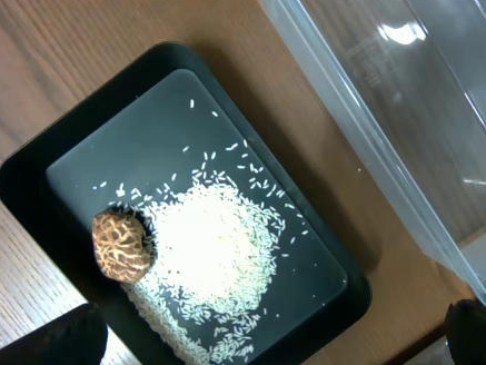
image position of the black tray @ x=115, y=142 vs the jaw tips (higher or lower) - higher
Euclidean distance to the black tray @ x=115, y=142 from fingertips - 270 mm
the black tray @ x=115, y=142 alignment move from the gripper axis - left 141 mm, down 26 mm
